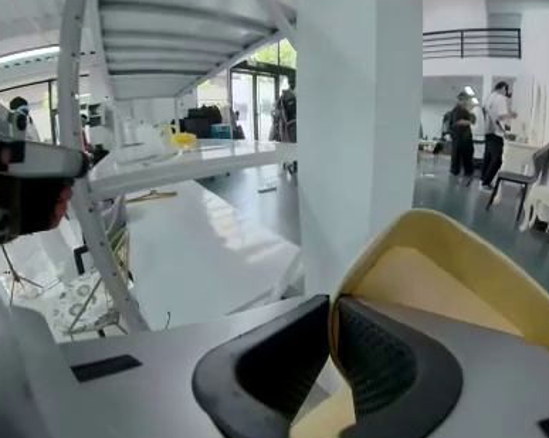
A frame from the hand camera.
depth of the railed mezzanine at 471,40 (m): 2.28
depth of the white workbench at 202,227 (m): 1.11
depth of the spot at pixel 182,201 (m): 1.45
depth of the white column at 356,37 (m): 0.27
depth of the spot at pixel 512,53 (m): 1.71
depth of the spot at pixel 436,54 (m): 3.06
depth at the spot at pixel 504,19 (m): 1.46
